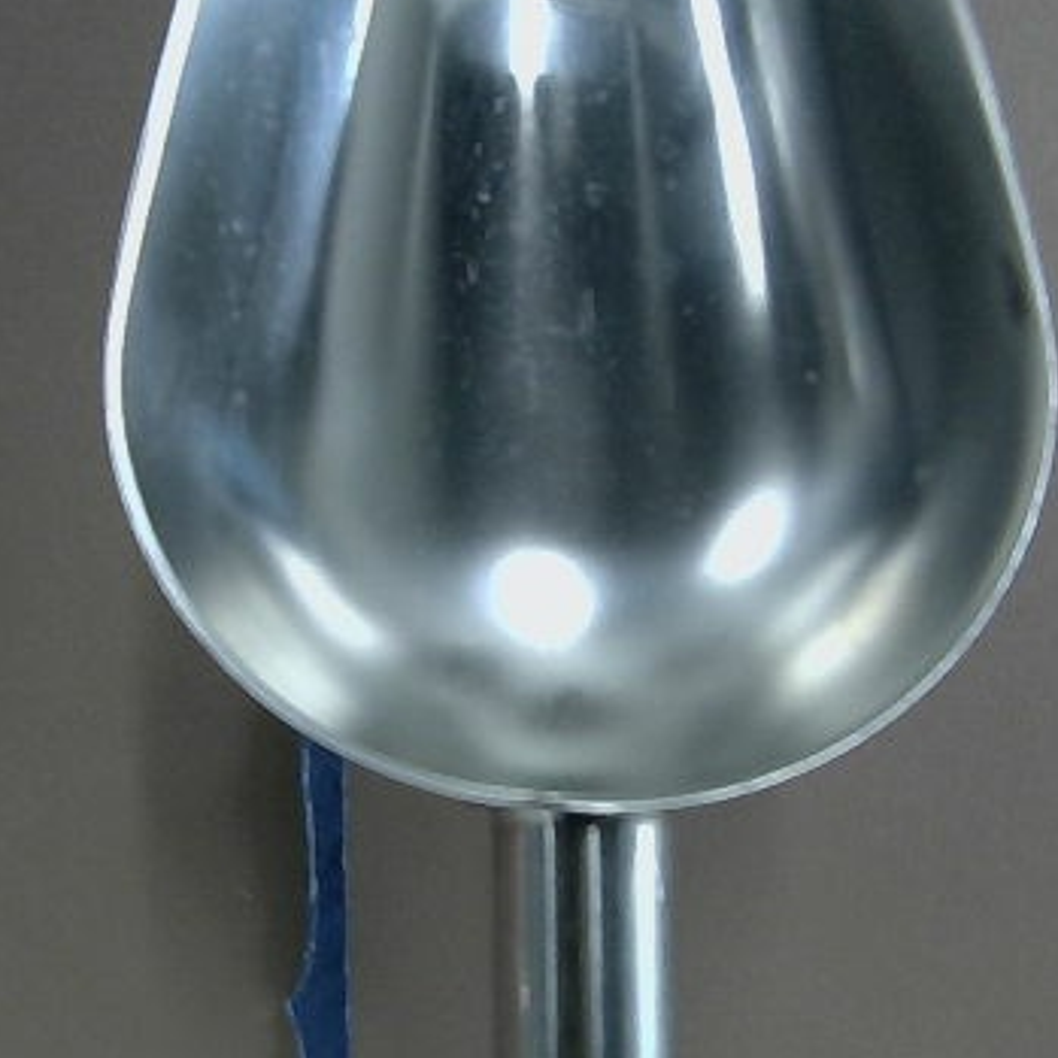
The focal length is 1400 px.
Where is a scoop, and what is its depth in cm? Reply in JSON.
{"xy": [586, 338], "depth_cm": 13.6}
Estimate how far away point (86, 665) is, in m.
0.218
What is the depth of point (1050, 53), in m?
0.217
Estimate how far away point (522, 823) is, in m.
0.117
